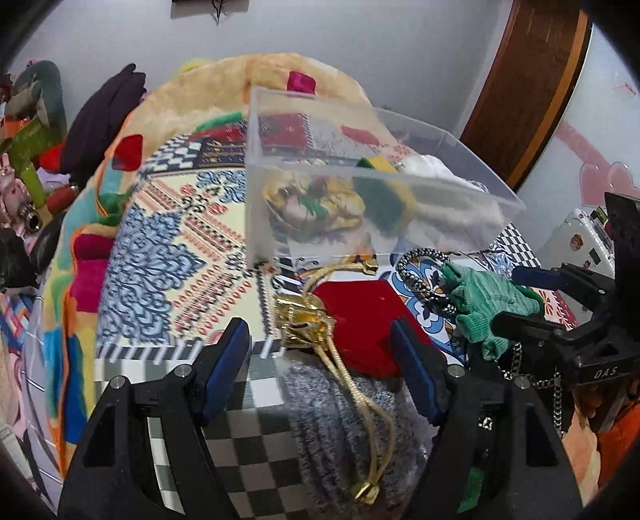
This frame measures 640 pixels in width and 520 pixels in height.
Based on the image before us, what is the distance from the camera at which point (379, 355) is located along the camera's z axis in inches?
4.48

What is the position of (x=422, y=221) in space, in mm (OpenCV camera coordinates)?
(73, -26, 164)

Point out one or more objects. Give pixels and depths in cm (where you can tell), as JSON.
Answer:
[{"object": "patterned pouch", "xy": [315, 199], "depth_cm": 12.6}, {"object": "wooden door", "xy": [532, 80]}, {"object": "gold cord", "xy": [348, 379]}, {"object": "red velvet pouch", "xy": [360, 320], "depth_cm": 13.1}, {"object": "clear plastic box", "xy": [371, 199]}]

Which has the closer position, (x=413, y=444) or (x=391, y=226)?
(x=413, y=444)

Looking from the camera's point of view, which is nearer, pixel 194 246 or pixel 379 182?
pixel 379 182

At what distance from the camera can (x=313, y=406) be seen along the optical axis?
0.348 feet

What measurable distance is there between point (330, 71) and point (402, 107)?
1.255 metres

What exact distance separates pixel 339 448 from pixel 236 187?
211 mm

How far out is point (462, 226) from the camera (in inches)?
7.08

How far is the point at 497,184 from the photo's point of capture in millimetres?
208

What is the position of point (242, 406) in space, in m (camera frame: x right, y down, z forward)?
(-0.039, 0.074, 0.102)

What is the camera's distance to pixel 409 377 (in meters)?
0.086

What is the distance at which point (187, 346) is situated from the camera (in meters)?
0.113

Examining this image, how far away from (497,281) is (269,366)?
17.4cm

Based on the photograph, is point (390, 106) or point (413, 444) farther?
point (390, 106)

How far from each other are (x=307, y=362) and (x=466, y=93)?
2390 mm

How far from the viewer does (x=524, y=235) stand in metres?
0.946

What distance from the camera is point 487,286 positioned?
152 millimetres
